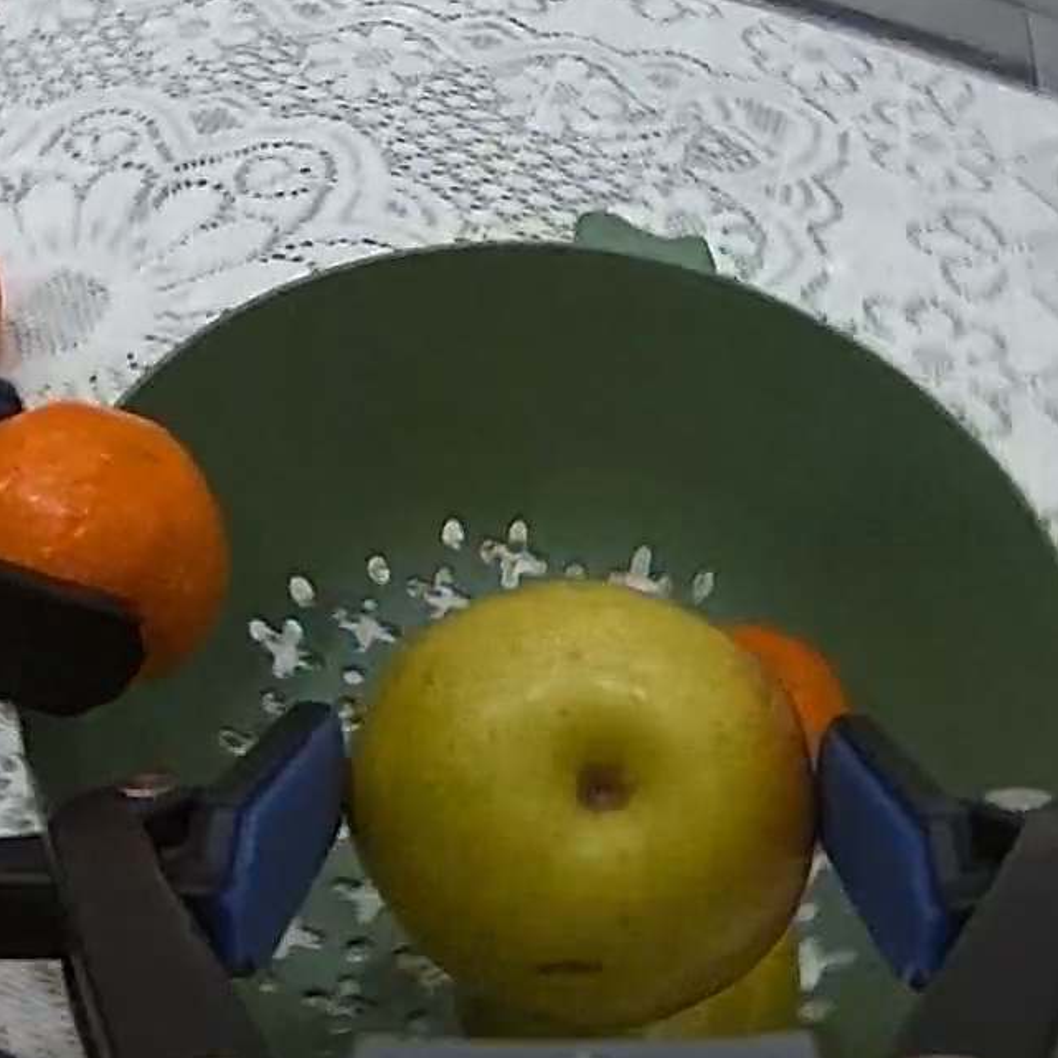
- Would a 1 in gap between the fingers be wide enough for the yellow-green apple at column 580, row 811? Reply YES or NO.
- NO
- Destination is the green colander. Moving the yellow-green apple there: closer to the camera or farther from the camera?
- Farther
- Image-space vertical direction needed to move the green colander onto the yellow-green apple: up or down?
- Down
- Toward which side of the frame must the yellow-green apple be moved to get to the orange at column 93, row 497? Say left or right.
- Left
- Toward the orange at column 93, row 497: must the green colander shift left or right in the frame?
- Left
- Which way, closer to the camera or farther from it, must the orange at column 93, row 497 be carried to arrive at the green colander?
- Farther
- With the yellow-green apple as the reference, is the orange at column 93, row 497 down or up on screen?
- Up
